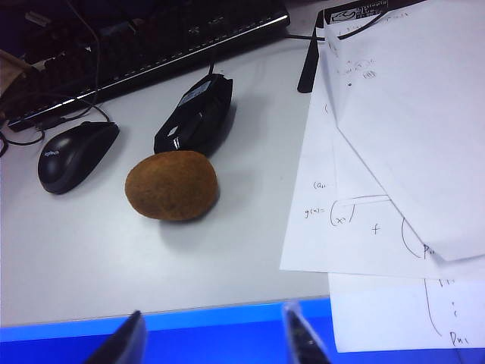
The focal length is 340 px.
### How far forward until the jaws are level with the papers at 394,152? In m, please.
0.181 m

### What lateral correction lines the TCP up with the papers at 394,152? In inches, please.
right: 4.7 in

